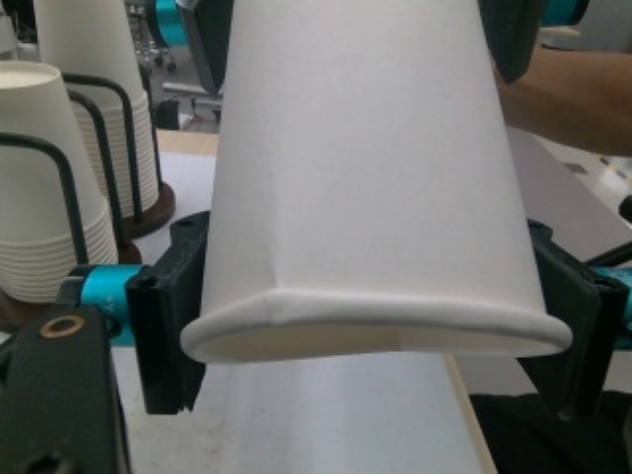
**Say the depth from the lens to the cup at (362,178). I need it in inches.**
2.7 in.

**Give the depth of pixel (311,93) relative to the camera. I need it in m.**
0.075 m.

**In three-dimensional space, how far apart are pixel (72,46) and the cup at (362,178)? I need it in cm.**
30.3 cm.

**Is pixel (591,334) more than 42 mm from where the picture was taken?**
Yes.

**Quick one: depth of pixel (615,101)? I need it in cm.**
31.5 cm.

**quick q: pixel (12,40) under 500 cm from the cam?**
Yes.

